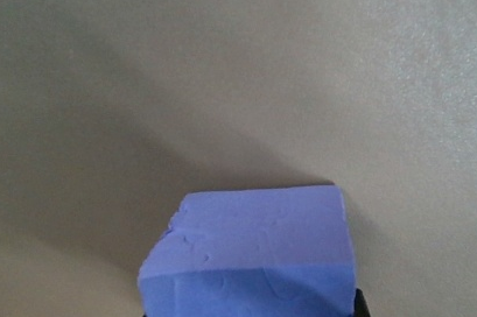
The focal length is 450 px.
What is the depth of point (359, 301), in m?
0.146
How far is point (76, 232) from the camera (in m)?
0.178
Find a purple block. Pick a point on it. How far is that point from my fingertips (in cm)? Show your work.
Where the fingertips would meet: pixel (261, 308), depth ~ 16.4 cm
Purple block: pixel (247, 279), depth ~ 11.9 cm
Ahead = object depth - fingertip depth = 11.9 - 16.4 = -4.5 cm
Right of the fingertips ~ -0.1 cm
Down from the fingertips ~ -2.4 cm
Distance = sqrt(ahead**2 + right**2 + down**2) = sqrt((-4.5)**2 + (-0.1)**2 + (-2.4)**2) = 5.1 cm
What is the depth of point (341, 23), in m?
0.156
